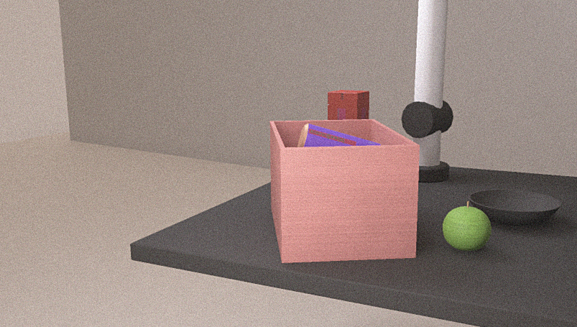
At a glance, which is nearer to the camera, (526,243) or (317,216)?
(317,216)

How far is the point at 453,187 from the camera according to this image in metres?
1.322

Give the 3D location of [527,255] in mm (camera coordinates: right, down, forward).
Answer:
(359, 138, 903)

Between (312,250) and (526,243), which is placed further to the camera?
(526,243)

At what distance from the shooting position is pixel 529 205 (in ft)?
3.662

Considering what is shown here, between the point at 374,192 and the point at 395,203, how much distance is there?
0.115 ft

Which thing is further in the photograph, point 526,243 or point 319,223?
point 526,243

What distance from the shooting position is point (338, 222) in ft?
2.881

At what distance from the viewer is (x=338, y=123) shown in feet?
3.765

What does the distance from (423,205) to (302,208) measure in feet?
1.314

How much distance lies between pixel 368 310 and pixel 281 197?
135.1 cm

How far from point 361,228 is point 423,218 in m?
0.258

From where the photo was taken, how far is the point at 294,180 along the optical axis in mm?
861

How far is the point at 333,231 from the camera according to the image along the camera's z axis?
2.889 feet

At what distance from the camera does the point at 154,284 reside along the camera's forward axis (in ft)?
7.699

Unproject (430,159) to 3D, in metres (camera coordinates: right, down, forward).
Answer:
(0.326, -0.008, 1.380)

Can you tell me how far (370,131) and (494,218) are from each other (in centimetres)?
27.8

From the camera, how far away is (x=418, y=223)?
106.5 cm

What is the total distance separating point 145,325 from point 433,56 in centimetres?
129.8

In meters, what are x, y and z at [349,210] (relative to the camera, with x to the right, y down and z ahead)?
(0.089, 0.069, 0.876)

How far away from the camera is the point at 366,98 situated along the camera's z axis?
1.418 metres
